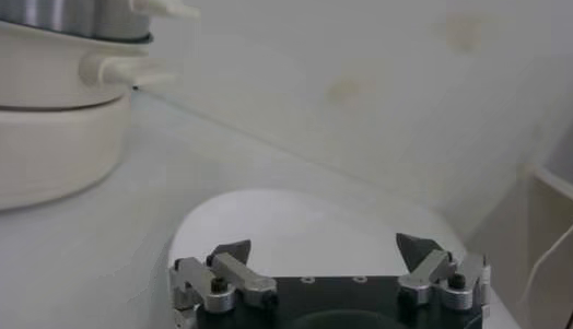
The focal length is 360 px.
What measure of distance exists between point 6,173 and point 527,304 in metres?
0.81

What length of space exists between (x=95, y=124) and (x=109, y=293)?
14.1 cm

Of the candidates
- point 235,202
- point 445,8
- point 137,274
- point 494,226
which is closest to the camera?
point 137,274

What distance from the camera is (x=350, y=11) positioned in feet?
2.02

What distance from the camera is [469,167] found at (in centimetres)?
67.5

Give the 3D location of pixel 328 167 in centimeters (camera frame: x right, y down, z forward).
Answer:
(8.1, 0.6, 68.3)

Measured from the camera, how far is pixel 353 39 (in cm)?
62.7

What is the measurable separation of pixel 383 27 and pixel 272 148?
0.947ft

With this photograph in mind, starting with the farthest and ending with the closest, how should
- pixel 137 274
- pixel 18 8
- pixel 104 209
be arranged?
pixel 104 209 → pixel 137 274 → pixel 18 8

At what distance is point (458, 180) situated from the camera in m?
0.68

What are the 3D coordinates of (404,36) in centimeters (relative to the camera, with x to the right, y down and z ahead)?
(20.7, -22.5, 61.9)

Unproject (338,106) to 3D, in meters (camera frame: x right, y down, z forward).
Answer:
(0.097, -0.107, 0.662)

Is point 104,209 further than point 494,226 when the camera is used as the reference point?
No

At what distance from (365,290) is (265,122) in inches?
21.62

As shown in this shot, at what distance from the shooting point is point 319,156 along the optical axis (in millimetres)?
687

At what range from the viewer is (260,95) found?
0.67 meters

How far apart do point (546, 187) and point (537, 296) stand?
0.662 feet

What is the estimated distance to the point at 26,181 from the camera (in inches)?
10.94

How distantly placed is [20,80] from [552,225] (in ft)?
2.59

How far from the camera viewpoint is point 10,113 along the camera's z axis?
25.2 centimetres

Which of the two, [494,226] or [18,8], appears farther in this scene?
[494,226]

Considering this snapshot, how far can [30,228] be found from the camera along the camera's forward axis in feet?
0.93

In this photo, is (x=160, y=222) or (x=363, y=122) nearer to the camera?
(x=160, y=222)
